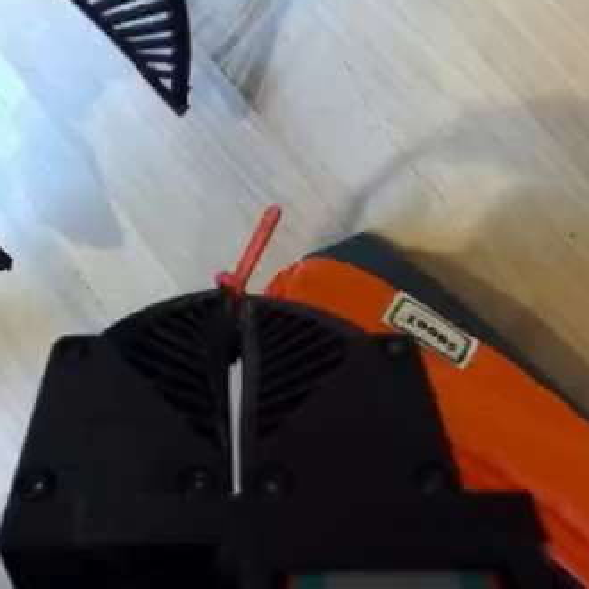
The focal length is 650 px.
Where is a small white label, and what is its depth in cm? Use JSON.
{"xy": [409, 315], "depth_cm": 26.6}
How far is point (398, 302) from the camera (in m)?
0.27
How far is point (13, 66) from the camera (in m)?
0.37
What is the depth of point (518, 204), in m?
0.28
